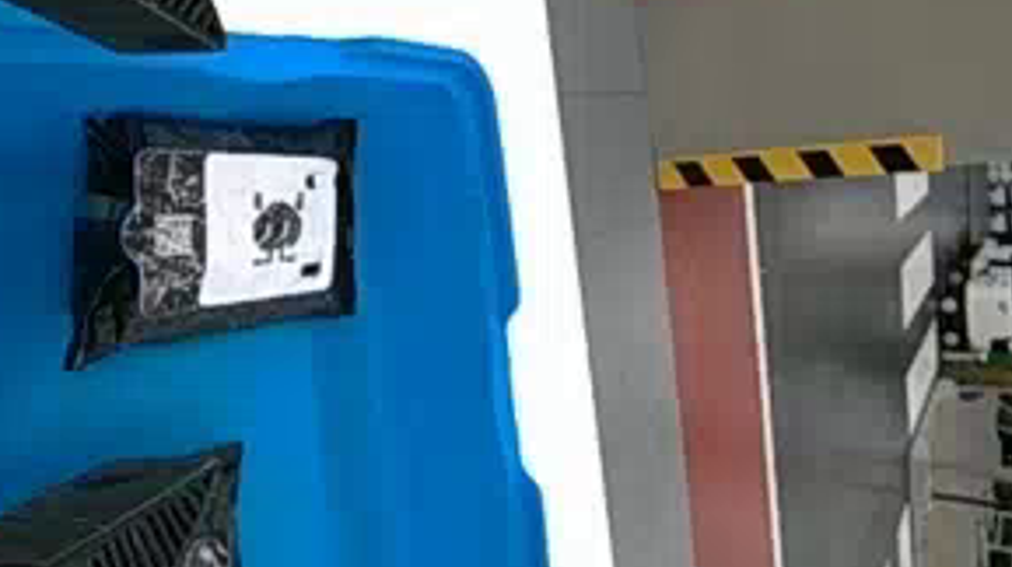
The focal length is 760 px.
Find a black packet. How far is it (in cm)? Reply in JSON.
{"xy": [218, 253], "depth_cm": 26.7}
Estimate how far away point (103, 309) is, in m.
0.243
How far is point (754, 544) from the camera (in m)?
3.147
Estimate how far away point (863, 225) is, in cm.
501.3
